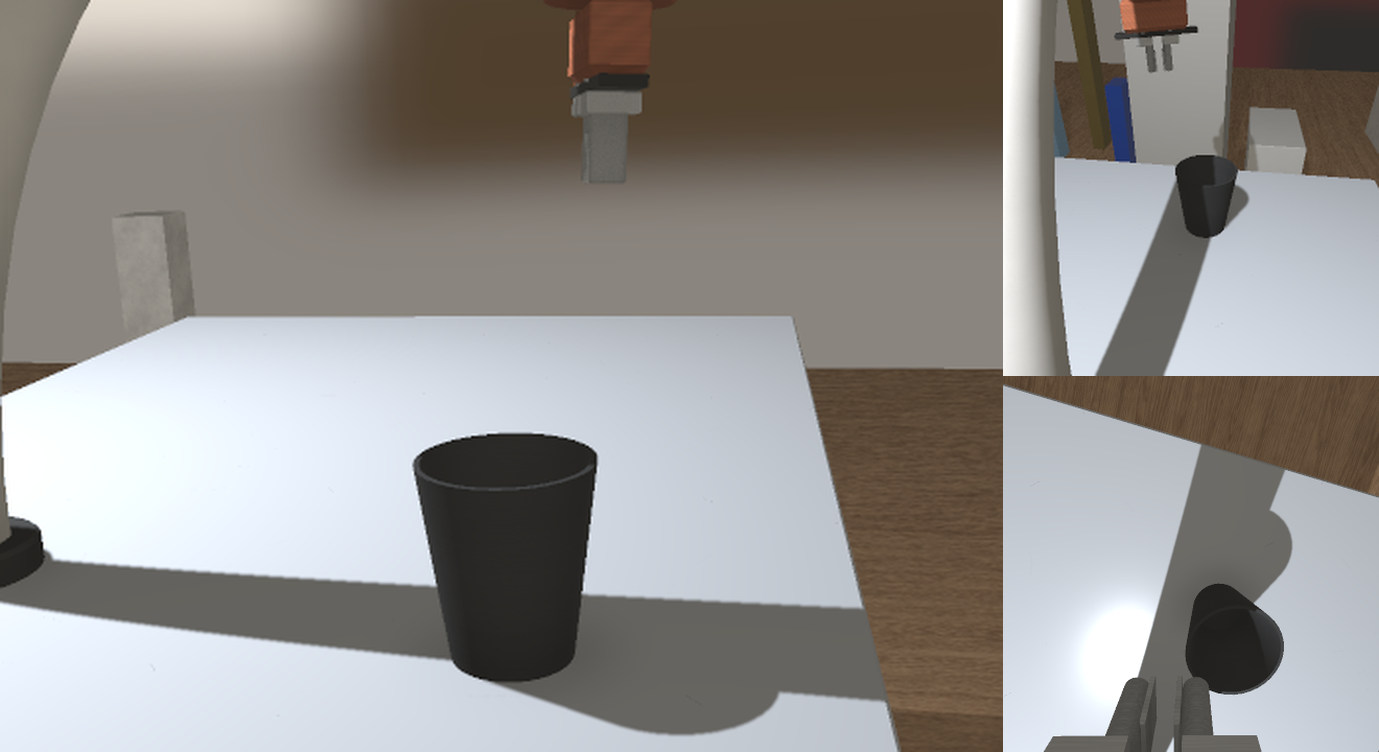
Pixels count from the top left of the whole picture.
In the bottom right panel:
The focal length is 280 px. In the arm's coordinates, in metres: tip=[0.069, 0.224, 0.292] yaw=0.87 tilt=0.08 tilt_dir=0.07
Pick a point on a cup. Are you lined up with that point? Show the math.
Cup: at (1232, 641)
Spot straight below the gripper: (1172, 562)
Error right in the image ≈ 0.068 m
Error up in the image ≈ -0.089 m
Image right, in the arm's axes = (cos(yaw), sin(yaw)) = (cos(0.87), sin(0.87)) = (0.645, 0.764)
Image up, in the arm's axes = (-sin(yaw), cos(yaw)) = (-0.764, 0.645)
Move = error right · image right + error up · image up = 0.068 · (0.645, 0.764) + (-0.089) · (-0.764, 0.645) = (0.112, -0.005) m
Target = tip + move = (0.069, 0.224) + (0.112, -0.005) = (0.181, 0.219) m
Distance to move = √(0.112² + (-0.005)²) = 0.112 m
Lined up (within 0.02 m)? 0.112 ≥ 0.02, so no
